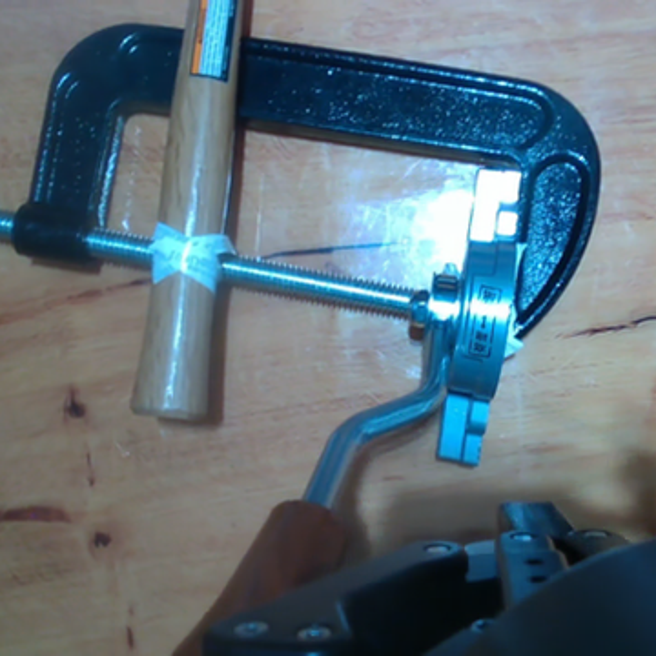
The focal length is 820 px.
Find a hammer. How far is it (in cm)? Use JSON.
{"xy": [168, 398], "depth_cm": 39.2}
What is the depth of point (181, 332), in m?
0.399
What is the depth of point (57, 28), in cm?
46.0
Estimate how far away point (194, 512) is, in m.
0.450
